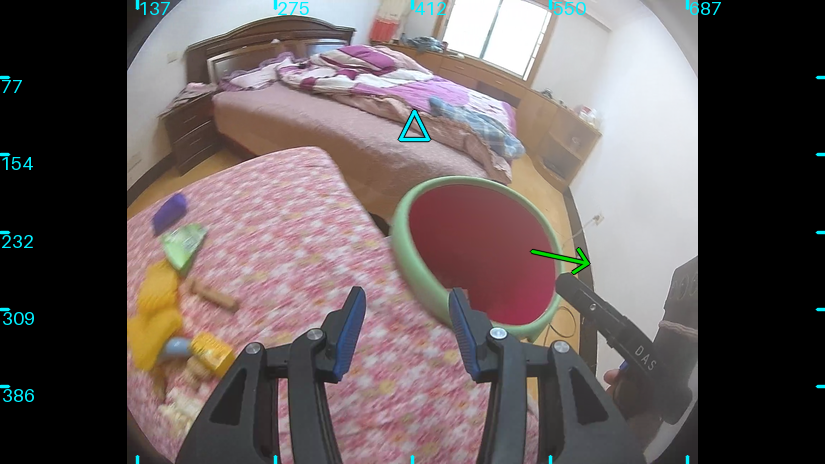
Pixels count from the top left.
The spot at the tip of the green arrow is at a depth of 108 centimeters.
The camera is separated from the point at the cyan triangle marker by 69 centimeters.
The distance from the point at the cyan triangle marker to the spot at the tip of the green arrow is 134 centimeters.
